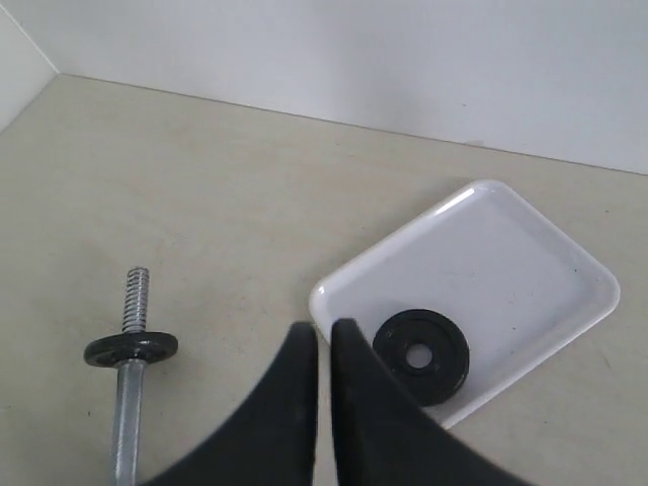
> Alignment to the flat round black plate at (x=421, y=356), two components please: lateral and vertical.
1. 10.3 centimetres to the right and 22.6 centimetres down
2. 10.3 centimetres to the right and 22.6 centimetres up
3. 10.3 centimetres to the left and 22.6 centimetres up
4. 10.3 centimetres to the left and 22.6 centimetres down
1. 10.3 centimetres to the right and 22.6 centimetres down
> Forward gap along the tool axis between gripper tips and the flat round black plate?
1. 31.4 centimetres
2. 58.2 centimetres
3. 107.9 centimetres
1. 31.4 centimetres
